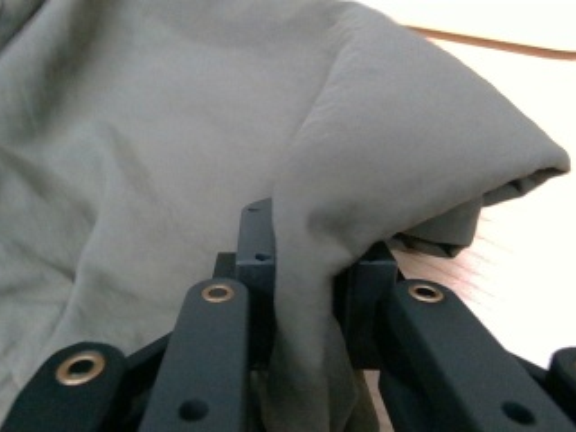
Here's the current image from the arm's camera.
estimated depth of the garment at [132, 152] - 0.142 metres
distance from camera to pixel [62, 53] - 0.147 metres
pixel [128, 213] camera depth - 0.123 metres
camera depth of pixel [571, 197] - 0.126 metres
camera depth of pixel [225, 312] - 0.066 metres
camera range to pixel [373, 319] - 0.079 metres
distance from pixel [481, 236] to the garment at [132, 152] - 0.122 metres
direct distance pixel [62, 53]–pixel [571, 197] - 0.187 metres
